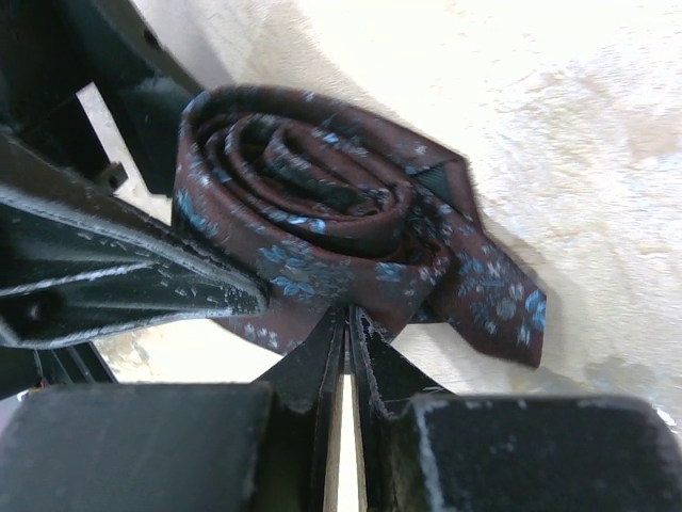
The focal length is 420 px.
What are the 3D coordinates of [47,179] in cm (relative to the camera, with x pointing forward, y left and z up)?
(10.5, 7.7, 2.1)

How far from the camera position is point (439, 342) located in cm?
16.5

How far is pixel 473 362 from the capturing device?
0.522 ft

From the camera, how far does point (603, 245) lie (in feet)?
0.41

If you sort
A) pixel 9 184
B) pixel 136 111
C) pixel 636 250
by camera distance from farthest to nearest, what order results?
pixel 136 111, pixel 636 250, pixel 9 184

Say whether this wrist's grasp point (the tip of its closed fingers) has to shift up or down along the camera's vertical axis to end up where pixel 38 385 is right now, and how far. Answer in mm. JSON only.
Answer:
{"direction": "down", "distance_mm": 89}

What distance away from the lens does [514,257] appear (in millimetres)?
142

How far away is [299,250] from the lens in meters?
0.12

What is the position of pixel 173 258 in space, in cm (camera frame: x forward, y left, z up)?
(11.9, 5.0, 0.1)

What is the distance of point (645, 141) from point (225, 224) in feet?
0.40

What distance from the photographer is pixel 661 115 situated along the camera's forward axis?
0.368 ft

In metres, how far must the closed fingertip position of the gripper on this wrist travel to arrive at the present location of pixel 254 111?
0.08

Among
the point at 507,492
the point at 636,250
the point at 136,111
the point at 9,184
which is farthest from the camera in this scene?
the point at 136,111

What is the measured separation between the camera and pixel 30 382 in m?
0.35

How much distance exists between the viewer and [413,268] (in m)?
0.12

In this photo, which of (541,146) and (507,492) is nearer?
(507,492)

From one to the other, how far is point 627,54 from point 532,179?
0.04 meters

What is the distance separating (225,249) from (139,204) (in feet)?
0.51

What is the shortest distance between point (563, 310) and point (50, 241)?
15.9 centimetres

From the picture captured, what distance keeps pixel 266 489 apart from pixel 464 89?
13.6 centimetres

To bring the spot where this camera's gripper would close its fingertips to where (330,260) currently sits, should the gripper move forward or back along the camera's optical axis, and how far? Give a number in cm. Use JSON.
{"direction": "back", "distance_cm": 3.1}

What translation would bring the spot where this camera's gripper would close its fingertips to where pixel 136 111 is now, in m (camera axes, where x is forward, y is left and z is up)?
(0.011, 0.081, 0.076)

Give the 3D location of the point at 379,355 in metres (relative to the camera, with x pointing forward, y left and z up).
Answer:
(0.098, -0.007, -0.022)

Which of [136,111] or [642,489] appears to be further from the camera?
[136,111]

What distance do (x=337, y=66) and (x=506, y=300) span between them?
0.349 ft

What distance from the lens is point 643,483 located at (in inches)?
1.15

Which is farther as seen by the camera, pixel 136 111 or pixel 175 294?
pixel 136 111
